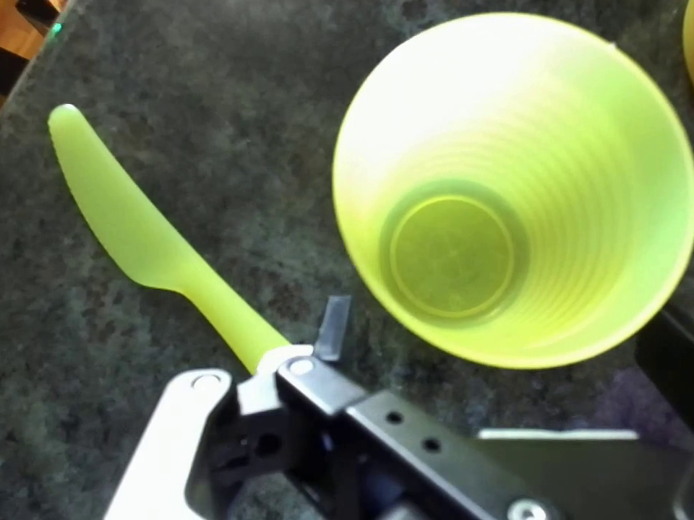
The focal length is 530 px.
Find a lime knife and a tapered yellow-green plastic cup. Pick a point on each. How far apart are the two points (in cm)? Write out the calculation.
Lime knife: pixel (154, 255), depth ≈ 18.3 cm
Tapered yellow-green plastic cup: pixel (517, 188), depth ≈ 16.1 cm
Offset across the image ≈ 12.2 cm
Depth offset = 18.3 - 16.1 = 2.2 cm
Total distance = sqrt(offset across the image^2 + depth offset^2) = sqrt(12.2^2 + 2.2^2) = 12.4 cm
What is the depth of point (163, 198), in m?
0.19
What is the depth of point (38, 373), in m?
0.18
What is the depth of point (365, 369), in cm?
18.3
